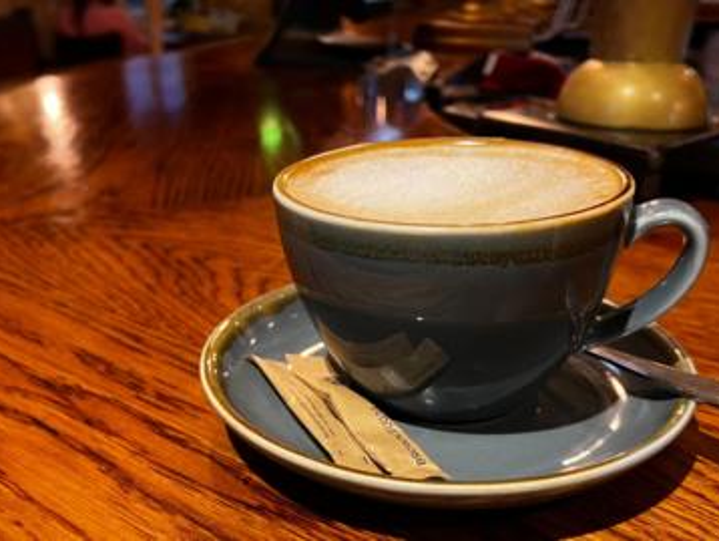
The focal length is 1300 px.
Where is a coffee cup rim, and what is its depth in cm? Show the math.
Location: (446, 226)
Edges: (274, 190), (631, 194)
Apparent size = √((631 - 274)² + (194 - 190)²) = 357 px
Real size ≈ 10.6 cm
Depth = focal length · real size / apparent size = 1300 · 10.6 / 357 = 38.6 cm
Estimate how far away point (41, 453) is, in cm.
38.9
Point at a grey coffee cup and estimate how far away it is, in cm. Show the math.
Location: (470, 288)
Edges: (302, 296), (695, 276)
Apparent size = √((695 - 302)² + (296 - 276)²) = 394 px
Real size ≈ 11.4 cm
Depth = focal length · real size / apparent size = 1300 · 11.4 / 394 = 37.6 cm
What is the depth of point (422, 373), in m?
0.388
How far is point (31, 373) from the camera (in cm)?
44.1
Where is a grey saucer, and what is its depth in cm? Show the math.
Location: (474, 455)
Edges: (205, 391), (671, 439)
Apparent size = √((671 - 205)² + (439 - 391)²) = 468 px
Real size ≈ 14.0 cm
Depth = focal length · real size / apparent size = 1300 · 14.0 / 468 = 38.9 cm
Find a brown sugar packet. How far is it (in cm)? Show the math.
Location: (366, 423)
Edges: (288, 356), (446, 477)
Apparent size = √((446 - 288)² + (477 - 356)²) = 199 px
Real size ≈ 5.9 cm
Depth = focal length · real size / apparent size = 1300 · 5.9 / 199 = 38.5 cm
